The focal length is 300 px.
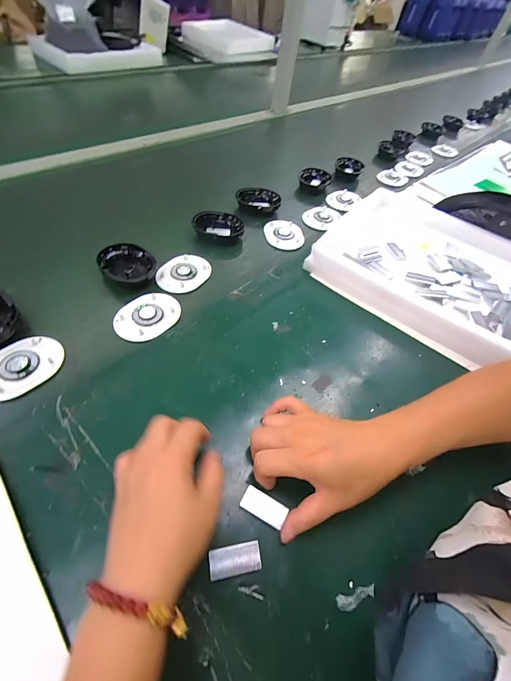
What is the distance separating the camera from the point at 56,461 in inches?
11.33

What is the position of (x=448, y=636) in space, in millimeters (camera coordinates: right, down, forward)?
(96, 147, 151)

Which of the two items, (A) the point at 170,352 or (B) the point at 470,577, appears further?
(A) the point at 170,352

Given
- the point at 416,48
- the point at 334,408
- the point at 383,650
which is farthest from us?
the point at 416,48

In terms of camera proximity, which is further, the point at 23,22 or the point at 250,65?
the point at 23,22

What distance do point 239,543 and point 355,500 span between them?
0.105 meters

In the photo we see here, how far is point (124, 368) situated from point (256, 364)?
0.517 feet

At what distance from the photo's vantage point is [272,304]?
44.9 cm

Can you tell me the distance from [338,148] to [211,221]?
35.18 inches

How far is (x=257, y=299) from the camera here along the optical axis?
1.479ft

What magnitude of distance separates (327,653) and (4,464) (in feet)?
1.026

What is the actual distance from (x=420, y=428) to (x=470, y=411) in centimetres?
5.8

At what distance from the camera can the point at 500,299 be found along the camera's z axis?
0.466 m

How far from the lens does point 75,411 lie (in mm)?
318

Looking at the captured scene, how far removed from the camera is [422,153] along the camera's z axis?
887 mm

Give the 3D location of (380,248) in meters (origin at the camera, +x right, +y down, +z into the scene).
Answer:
(0.213, -0.156, 0.516)

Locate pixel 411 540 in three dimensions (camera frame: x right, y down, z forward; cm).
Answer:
(14.4, 18.4, 28.0)

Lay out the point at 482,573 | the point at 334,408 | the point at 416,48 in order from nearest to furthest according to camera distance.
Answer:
1. the point at 482,573
2. the point at 334,408
3. the point at 416,48

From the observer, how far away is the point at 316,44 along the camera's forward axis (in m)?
1.522

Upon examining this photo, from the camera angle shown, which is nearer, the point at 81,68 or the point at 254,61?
the point at 81,68

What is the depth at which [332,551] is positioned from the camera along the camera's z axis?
0.268m

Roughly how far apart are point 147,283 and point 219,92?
114.1cm

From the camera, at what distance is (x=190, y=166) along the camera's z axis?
2.680 feet
